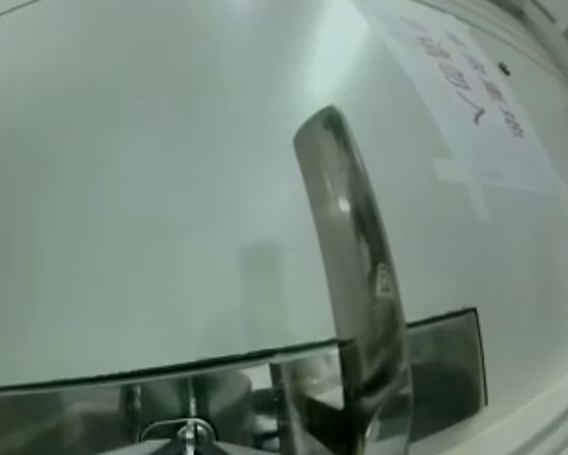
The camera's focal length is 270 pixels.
Which is further into the scene, the point at [373, 337] or the point at [106, 251]? Answer: the point at [106, 251]
From the camera, how far is the point at [280, 313]? [mm] Answer: ~142 millimeters
Work out how far the point at [103, 203] is from the camera's viewpoint. [mm] Answer: ~140 millimeters
